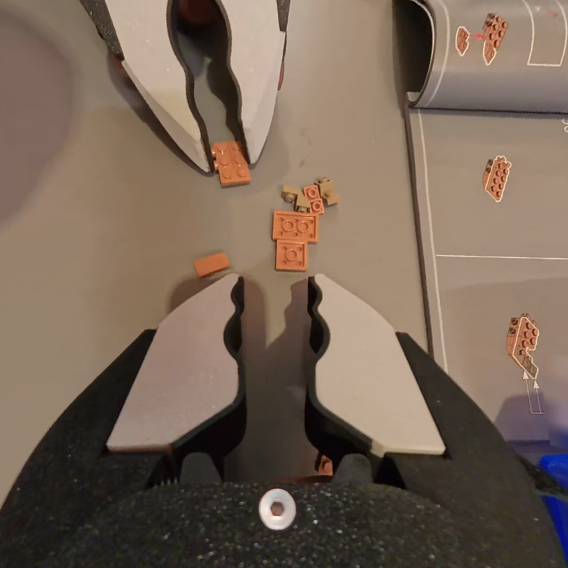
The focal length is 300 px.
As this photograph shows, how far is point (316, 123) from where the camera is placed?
0.19 m

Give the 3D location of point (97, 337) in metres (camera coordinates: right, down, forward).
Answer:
(-0.091, 0.027, 0.144)

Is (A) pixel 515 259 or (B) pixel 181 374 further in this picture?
(A) pixel 515 259

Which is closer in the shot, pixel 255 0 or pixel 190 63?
pixel 255 0

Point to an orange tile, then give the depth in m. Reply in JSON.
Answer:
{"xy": [211, 264], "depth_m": 0.153}

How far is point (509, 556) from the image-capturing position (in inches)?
1.83

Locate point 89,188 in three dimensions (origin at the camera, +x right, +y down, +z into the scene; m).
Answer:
(-0.106, -0.051, 0.165)

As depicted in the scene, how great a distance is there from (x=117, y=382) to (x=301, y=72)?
0.20 meters

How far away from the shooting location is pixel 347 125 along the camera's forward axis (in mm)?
188

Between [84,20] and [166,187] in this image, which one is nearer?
[166,187]

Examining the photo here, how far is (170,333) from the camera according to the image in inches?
3.55

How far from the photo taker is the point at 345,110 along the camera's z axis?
0.624 feet

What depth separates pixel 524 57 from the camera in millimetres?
163

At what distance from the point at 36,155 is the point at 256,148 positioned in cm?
12.1

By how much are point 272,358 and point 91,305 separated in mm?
94

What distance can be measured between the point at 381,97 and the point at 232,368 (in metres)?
0.19

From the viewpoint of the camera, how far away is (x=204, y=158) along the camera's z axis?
15.9 cm

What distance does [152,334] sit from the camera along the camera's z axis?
9.0 cm
